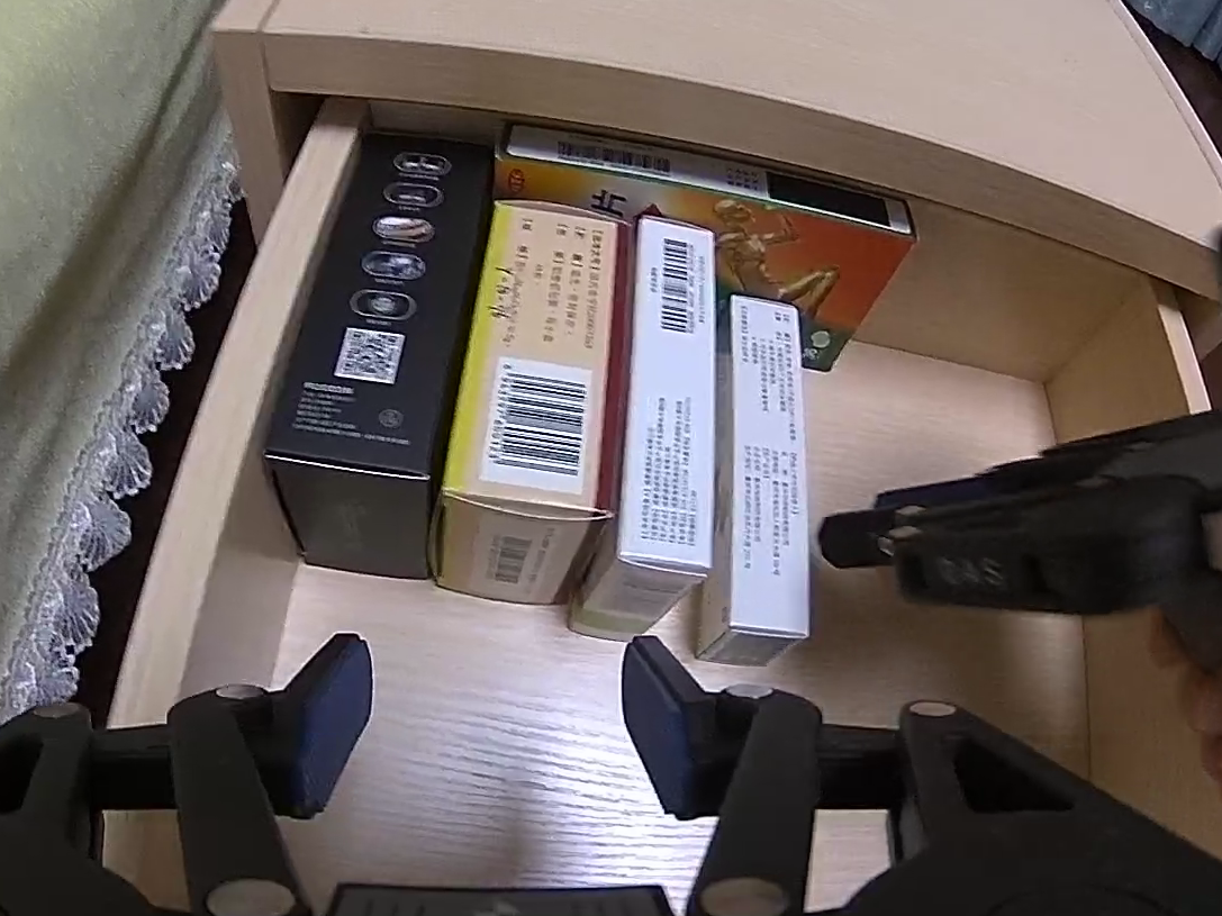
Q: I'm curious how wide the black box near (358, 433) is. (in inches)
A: Approximately 1.8 inches
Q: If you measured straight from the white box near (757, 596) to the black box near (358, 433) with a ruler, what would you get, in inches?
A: Approximately 4.7 inches
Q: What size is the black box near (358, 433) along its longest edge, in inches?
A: Approximately 5.6 inches
